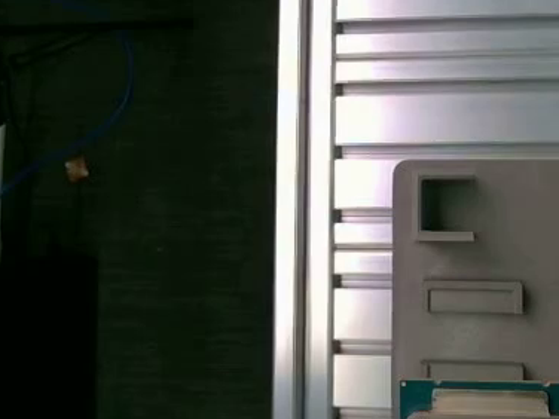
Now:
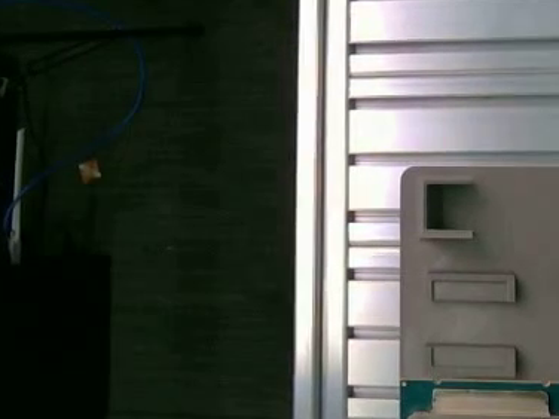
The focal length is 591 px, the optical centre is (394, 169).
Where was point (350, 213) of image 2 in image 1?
[335, 212]
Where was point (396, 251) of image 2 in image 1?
[387, 255]
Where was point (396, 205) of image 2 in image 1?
[387, 203]
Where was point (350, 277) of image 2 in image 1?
[335, 284]
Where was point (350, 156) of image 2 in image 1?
[336, 148]
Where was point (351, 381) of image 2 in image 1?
[337, 401]
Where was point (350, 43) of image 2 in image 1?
[336, 22]
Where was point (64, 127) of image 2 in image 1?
[50, 123]
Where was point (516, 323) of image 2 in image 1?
[524, 337]
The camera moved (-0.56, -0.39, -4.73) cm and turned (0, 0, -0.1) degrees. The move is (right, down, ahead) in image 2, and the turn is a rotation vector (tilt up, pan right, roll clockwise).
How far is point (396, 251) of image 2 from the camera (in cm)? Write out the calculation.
Match in image 1: (387, 255)
Lens distortion: small
Corrected for the turn = (387, 255) rotated by (0, 0, 0.1) degrees = (387, 255)
Disparity in x = 387 - 396 = -9 px, too small to triangulate
Depth: about 42.1 cm
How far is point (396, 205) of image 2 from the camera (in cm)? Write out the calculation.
Match in image 1: (387, 203)
Lens distortion: small
Corrected for the turn = (387, 203) rotated by (0, 0, 0.1) degrees = (387, 203)
Disparity in x = 387 - 396 = -9 px, too small to triangulate
Depth: about 42.5 cm
